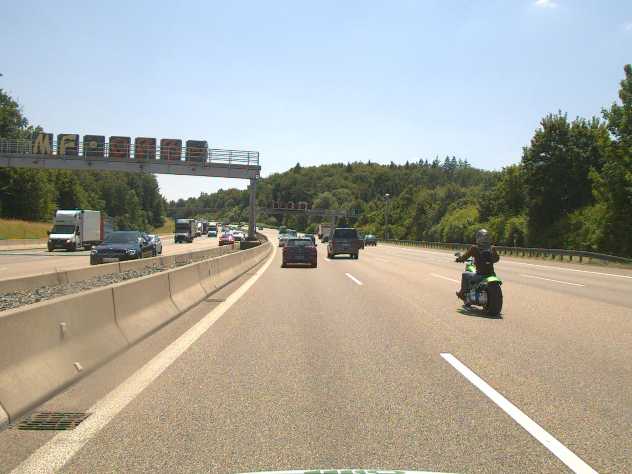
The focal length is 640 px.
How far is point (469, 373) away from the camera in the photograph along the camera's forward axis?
284 inches

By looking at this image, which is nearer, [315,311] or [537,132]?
[315,311]

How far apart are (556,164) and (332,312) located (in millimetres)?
50077

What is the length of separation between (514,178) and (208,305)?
62824 mm

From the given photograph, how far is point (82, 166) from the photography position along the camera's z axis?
46981 millimetres

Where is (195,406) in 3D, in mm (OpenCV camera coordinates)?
(-1101, 1473, 5840)

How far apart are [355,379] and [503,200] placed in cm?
7246

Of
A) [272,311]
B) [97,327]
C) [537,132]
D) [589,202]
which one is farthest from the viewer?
[537,132]

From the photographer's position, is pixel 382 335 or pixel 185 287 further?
pixel 185 287

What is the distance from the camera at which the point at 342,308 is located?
13.5 m

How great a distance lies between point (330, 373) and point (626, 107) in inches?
1833

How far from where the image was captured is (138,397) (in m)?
6.07

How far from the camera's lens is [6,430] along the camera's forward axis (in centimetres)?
496

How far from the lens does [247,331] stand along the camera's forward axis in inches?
404

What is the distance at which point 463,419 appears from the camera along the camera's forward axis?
532cm

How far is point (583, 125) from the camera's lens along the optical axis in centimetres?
5911

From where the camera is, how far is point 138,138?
4810 centimetres

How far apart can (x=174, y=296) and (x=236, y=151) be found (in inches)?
1417

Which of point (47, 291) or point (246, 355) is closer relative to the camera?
point (246, 355)

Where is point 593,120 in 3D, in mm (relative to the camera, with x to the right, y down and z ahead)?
(25904, -10383, 59426)

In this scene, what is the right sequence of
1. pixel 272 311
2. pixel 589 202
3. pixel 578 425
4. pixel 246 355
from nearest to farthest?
pixel 578 425
pixel 246 355
pixel 272 311
pixel 589 202

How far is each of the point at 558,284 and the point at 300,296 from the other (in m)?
9.08

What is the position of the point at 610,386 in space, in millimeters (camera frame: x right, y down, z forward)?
(3065, 1479, 6624)
